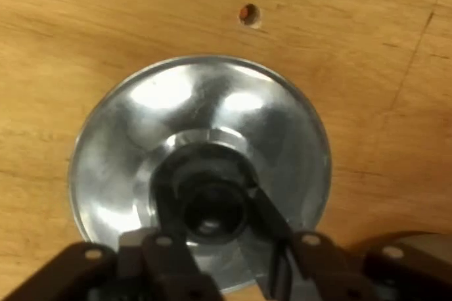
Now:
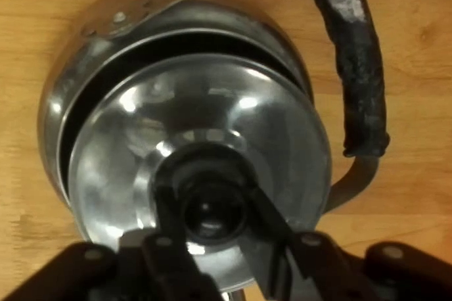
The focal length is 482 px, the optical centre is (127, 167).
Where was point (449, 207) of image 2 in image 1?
out of view
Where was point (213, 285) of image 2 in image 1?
on the gripper
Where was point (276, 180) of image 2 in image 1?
moved
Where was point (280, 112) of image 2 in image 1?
moved
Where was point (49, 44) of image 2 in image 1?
hidden
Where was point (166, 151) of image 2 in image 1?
moved
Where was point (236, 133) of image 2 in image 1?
moved
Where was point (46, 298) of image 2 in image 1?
on the gripper
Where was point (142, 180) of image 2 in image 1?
moved
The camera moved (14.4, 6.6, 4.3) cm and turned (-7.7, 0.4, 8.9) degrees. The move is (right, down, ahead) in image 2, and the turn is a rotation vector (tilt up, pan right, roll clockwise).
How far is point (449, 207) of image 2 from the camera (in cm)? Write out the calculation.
Match in image 1: out of view, so can't triangulate
Depth by eye ≈ 29.7 cm
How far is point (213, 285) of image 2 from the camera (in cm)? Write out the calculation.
Match in image 1: it moves with the camera, so can't triangulate
Depth by eye ≈ 10.0 cm
